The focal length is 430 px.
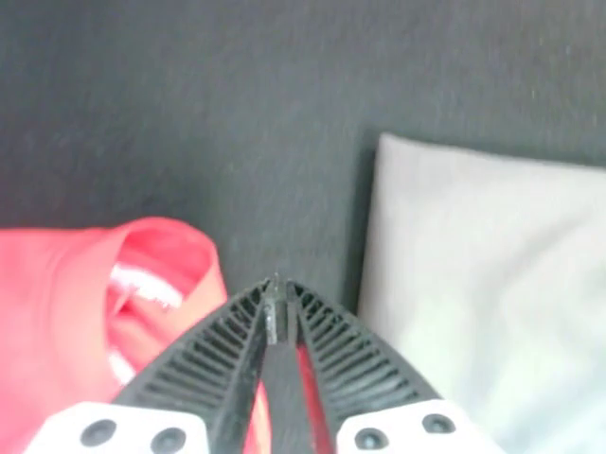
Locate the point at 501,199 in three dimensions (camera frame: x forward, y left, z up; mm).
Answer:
(168, -74, 11)

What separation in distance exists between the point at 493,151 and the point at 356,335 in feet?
0.407

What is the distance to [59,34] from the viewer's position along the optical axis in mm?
169

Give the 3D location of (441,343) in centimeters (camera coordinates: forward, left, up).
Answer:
(16.2, -4.8, -4.4)

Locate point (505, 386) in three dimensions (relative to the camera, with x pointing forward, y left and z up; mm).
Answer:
(164, -73, -61)

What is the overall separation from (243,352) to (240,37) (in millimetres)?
135

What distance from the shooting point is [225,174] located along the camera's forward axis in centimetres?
17.5

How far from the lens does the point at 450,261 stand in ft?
0.540

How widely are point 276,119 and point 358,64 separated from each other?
0.043 meters

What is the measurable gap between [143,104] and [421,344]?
5.68 inches

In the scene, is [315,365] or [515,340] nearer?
[315,365]

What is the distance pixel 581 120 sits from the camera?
0.193m

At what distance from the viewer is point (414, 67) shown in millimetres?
185

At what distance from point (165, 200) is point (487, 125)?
14.1 centimetres

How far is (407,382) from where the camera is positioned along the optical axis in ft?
0.291

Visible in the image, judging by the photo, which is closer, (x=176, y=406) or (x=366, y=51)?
(x=176, y=406)

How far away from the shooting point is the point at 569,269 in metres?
0.170

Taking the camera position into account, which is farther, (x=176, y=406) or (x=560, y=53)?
(x=560, y=53)

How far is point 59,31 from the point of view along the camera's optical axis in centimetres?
16.9

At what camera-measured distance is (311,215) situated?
0.178m

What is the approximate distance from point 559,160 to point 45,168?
0.706 ft
